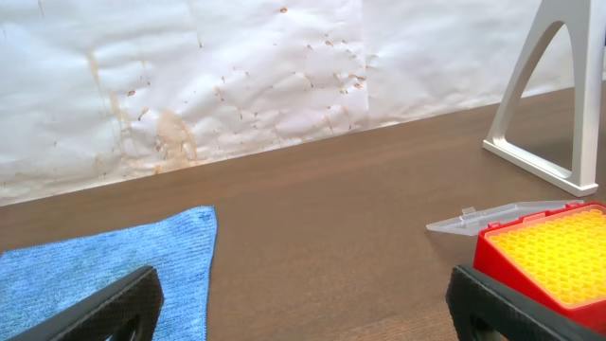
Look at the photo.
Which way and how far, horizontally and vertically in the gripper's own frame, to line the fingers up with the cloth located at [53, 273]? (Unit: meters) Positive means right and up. [-0.313, -0.205]
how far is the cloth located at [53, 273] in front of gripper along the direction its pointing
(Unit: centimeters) 18.8
